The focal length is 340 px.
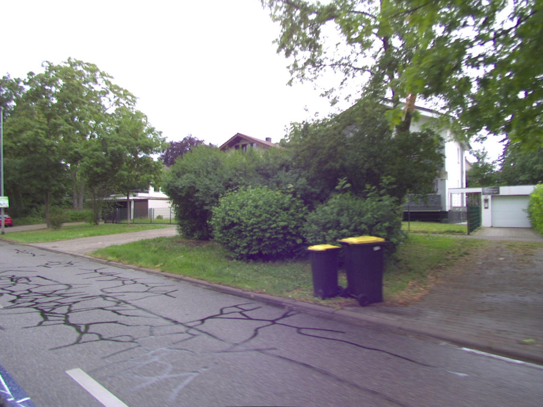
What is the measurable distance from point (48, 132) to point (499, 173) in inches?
2058

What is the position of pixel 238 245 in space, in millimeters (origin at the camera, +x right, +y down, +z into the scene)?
(-912, 1119, 9182)

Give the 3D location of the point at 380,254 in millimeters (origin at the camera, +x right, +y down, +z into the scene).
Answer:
(1772, 809, 5572)

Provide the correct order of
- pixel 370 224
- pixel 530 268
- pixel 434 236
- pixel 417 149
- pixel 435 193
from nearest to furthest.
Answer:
1. pixel 370 224
2. pixel 530 268
3. pixel 435 193
4. pixel 417 149
5. pixel 434 236

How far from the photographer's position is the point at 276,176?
32.8ft

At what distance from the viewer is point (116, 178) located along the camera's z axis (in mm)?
26479

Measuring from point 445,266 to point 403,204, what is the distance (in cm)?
215

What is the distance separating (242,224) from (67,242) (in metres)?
12.8

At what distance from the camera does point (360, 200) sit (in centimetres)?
792

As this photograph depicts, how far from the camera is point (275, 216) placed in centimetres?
875

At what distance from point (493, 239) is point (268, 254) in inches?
397

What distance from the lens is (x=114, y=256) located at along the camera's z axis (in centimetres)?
1098

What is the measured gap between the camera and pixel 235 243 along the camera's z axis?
9099 mm

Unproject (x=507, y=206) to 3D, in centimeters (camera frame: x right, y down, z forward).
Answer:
(1574, 17, 2298)

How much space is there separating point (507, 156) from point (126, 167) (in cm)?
5641

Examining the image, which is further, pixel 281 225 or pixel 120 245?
pixel 120 245

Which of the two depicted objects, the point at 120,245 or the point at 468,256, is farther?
the point at 120,245

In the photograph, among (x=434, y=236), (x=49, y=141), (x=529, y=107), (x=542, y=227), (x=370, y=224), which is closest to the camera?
(x=529, y=107)

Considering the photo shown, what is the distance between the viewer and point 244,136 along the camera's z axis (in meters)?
37.5

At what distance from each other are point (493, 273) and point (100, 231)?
22097 mm

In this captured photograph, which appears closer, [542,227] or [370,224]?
[370,224]

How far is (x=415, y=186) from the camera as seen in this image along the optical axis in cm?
947

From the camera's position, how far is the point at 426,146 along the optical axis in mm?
10199
